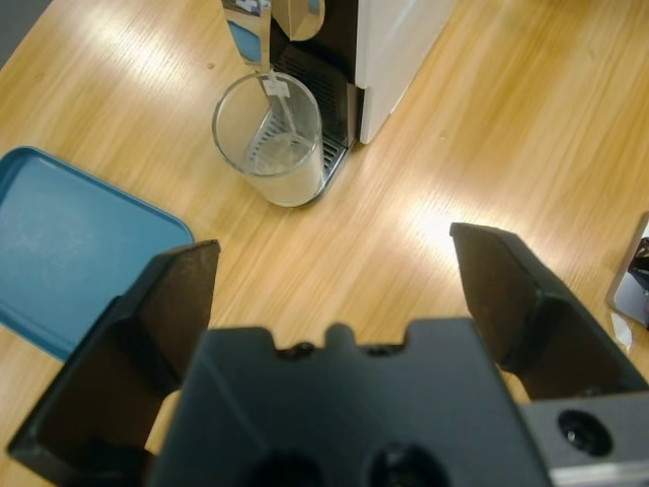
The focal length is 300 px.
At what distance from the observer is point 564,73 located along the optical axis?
30.7 centimetres

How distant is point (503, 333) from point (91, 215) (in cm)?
37.4

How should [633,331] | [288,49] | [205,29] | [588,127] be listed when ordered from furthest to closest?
[205,29] → [588,127] → [633,331] → [288,49]

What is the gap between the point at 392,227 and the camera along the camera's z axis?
29.8 centimetres

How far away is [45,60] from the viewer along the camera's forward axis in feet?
1.073

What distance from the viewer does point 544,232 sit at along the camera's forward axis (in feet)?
0.959

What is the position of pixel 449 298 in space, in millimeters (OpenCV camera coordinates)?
(114, 34, 289)

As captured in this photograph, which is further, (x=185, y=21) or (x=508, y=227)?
(x=185, y=21)

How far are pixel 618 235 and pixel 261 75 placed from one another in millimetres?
352

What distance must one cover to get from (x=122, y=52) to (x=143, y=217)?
19.1cm

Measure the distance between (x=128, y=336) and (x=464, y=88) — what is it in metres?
0.360

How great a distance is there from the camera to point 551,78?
0.307m

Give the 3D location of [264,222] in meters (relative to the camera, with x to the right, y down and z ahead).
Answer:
(-0.068, -0.041, 0.302)

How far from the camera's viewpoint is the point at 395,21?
17.5 centimetres

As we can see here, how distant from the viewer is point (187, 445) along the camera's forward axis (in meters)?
0.042

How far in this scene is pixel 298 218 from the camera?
0.302 meters

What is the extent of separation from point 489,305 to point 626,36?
43.7 cm

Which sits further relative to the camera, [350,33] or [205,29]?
[205,29]

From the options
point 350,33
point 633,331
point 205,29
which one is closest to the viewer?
point 350,33

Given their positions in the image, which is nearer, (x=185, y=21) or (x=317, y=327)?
(x=317, y=327)

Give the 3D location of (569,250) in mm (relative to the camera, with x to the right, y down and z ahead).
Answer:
(230, -13, 290)

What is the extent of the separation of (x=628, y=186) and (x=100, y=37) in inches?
22.98

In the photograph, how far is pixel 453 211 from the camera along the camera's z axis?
29.8 centimetres
